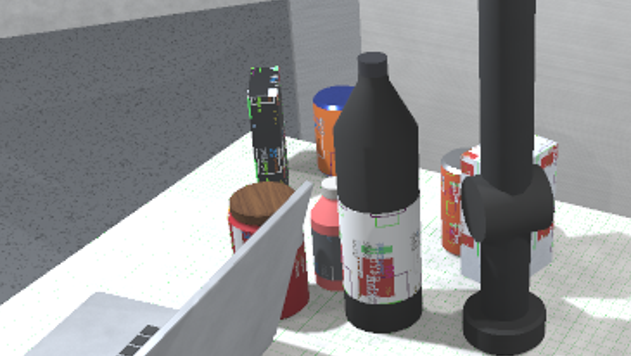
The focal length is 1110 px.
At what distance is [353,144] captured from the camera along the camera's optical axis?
112.5cm

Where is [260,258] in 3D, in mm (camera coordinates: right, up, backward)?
(-51, -75, -1053)

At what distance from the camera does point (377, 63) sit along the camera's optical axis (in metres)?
1.105

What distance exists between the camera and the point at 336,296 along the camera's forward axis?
1.300 meters

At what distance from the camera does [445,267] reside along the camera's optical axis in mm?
1336

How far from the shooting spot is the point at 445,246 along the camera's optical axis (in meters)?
1.360

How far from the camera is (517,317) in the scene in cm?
117.4

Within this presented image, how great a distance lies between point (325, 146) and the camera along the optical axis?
152.5 centimetres

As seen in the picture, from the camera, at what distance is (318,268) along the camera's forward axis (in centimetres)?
130.7

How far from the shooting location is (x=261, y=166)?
145.3 centimetres
